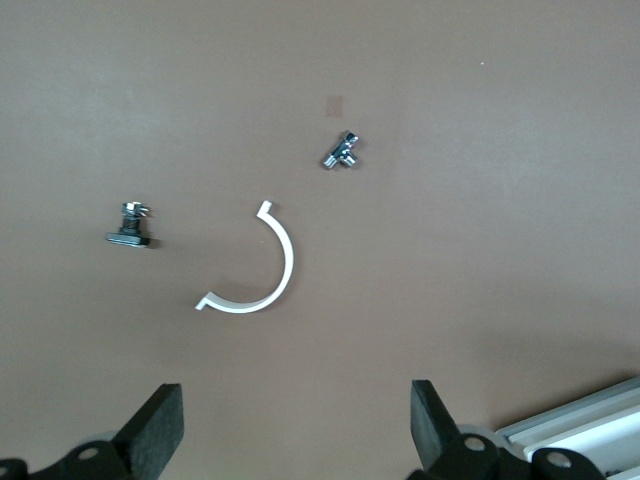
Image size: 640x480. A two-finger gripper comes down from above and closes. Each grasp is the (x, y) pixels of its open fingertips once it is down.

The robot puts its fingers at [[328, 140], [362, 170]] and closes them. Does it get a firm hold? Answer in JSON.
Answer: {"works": true}

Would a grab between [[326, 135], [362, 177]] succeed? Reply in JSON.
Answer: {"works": true}

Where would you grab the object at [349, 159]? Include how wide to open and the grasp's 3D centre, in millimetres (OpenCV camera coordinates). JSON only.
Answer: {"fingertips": [[331, 142], [360, 168]], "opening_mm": 56, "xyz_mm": [33, -128, 560]}

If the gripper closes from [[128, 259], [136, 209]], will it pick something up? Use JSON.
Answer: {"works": false, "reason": "finger_hits_object"}

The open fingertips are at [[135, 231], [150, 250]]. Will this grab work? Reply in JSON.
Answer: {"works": false, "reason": "finger_hits_object"}

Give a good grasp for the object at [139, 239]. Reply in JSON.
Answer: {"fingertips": [[128, 196], [143, 253]]}

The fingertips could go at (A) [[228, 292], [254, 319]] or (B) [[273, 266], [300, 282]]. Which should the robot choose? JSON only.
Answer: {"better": "B", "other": "slips"}

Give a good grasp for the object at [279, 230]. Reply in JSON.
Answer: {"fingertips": [[264, 279], [296, 295]]}

